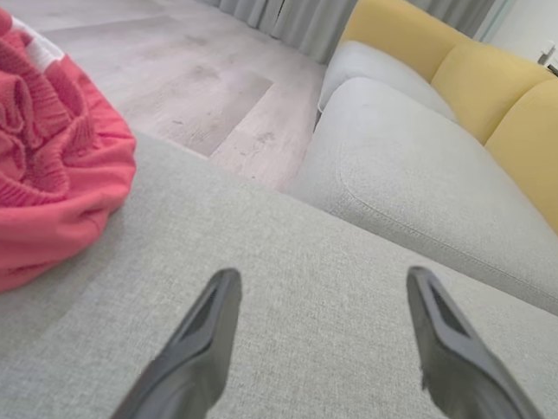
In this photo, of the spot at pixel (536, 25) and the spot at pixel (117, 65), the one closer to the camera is the spot at pixel (117, 65).
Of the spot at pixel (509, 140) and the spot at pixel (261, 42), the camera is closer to the spot at pixel (509, 140).
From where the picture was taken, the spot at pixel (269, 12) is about 3.44 metres away.
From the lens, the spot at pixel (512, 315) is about 0.39 metres away.
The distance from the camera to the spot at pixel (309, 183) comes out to 0.73 metres.
